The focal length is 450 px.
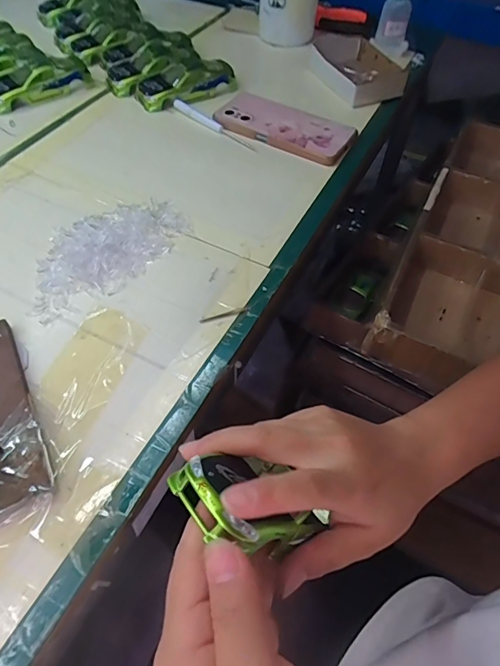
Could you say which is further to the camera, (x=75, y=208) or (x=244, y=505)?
(x=75, y=208)

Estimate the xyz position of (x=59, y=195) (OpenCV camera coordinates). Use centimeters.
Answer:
(-19.1, -13.7, 44.7)

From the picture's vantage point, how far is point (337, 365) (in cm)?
53.5

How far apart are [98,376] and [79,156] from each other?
11.06 inches

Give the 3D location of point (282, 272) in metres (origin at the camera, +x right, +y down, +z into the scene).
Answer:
(0.029, -0.054, 0.398)

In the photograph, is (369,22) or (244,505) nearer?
(244,505)

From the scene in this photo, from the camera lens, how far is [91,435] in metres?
0.30

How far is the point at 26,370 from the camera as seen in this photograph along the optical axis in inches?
12.99

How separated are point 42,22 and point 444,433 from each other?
0.78 meters

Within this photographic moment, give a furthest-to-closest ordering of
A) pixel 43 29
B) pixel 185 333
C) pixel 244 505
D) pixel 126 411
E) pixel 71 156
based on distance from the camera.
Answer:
pixel 43 29 > pixel 71 156 > pixel 185 333 > pixel 126 411 > pixel 244 505

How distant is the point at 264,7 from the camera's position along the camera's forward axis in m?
0.63

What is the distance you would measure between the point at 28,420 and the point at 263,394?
2.046 ft

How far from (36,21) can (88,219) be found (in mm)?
486

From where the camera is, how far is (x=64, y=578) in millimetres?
253

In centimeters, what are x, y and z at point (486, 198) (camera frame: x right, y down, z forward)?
(30.9, -17.6, 58.5)

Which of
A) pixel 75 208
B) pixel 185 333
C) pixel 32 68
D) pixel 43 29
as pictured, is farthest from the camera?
pixel 43 29

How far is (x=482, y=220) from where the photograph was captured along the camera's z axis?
58.9 centimetres

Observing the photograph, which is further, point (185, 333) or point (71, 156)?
point (71, 156)

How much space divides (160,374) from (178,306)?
0.07 metres

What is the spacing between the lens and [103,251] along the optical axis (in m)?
0.39

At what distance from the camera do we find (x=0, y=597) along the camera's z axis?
0.25 metres

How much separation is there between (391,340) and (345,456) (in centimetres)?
22.9

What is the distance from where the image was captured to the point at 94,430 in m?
0.30
